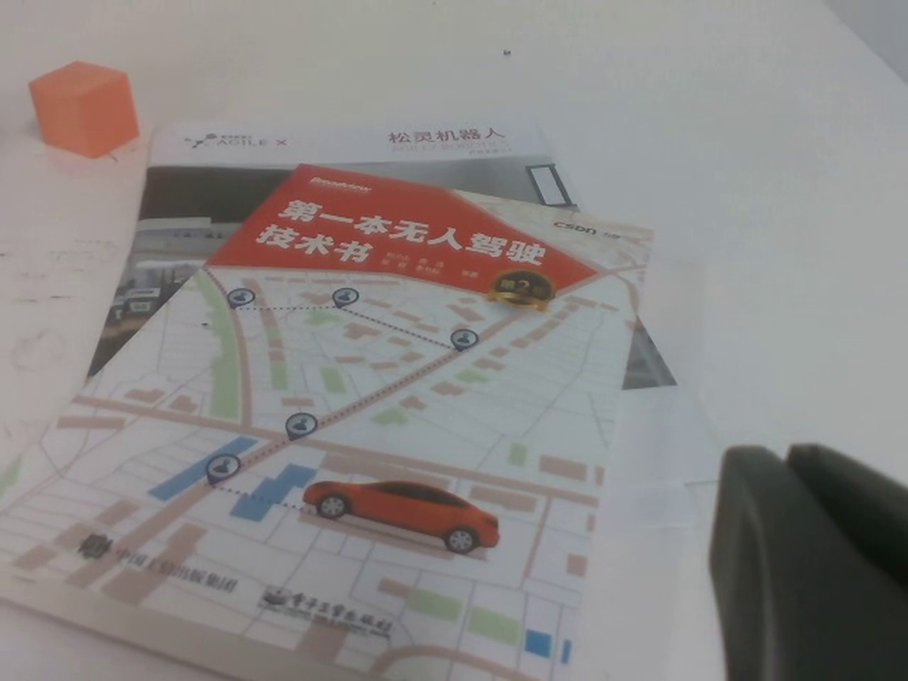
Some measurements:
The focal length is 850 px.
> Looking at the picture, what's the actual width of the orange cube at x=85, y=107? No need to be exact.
Around 5 centimetres, I'd say.
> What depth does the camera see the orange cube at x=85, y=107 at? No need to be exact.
About 45 centimetres from the camera.
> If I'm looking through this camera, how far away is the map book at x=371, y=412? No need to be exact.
I'd estimate 30 centimetres.
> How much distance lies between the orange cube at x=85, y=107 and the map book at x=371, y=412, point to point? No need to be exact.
26 centimetres
